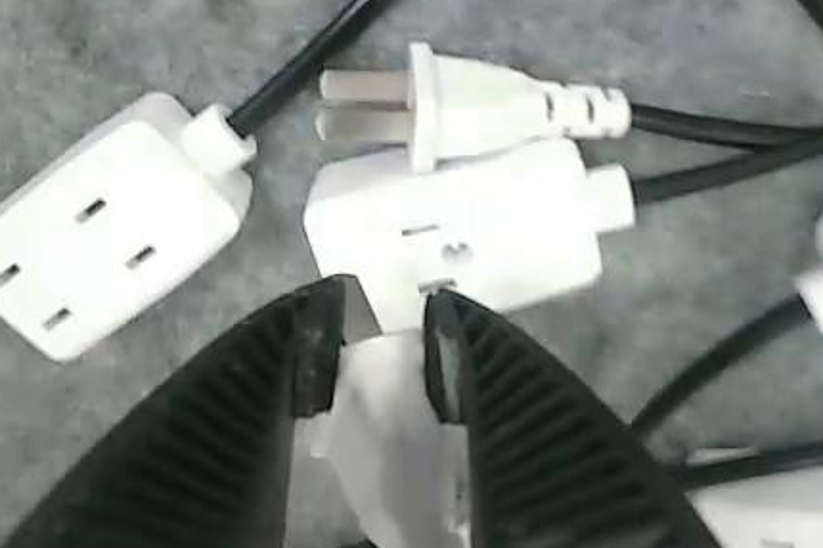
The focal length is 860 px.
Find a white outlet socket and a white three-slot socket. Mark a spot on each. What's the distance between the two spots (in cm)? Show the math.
White outlet socket: at (456, 230), depth ≈ 15.1 cm
White three-slot socket: at (102, 217), depth ≈ 14.9 cm
Gap in the image plane ≈ 6.1 cm
Depth gap = 15.1 - 14.9 = 0.2 cm
Total distance = √(gap in the image plane² + depth gap²) = √(6.1² + 0.2²) = 6.1 cm
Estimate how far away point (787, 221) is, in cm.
17.0
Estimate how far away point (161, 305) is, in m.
0.18
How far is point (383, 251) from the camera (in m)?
0.15
